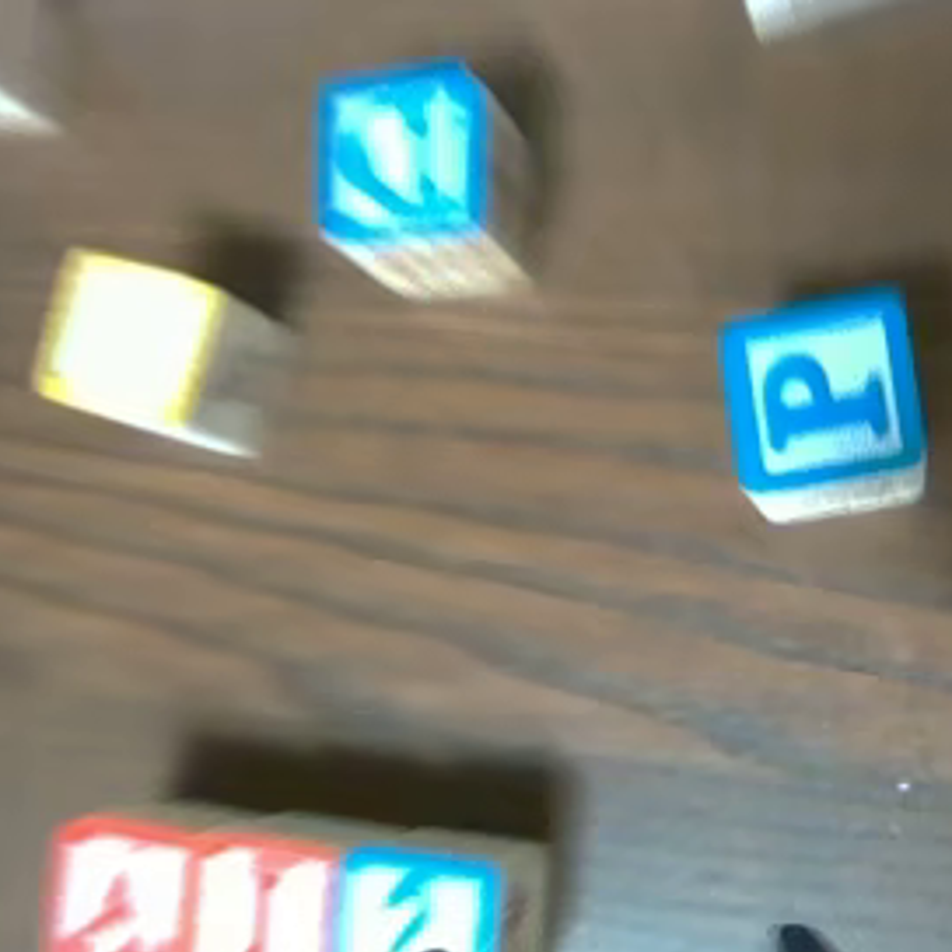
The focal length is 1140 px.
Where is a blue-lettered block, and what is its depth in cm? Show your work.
Position in the image: (820, 372)
Edge pixels: (732, 422), (919, 392)
Span in the image = sqrt((919 - 732)^2 + (422 - 392)^2) = 189 px
True span ≈ 2.9 cm
Depth = focal length * true span / span in the image = 1140 * 2.9 / 189 = 17.5 cm
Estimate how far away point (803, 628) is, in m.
0.210
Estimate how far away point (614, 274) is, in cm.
22.5
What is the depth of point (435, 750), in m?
0.229
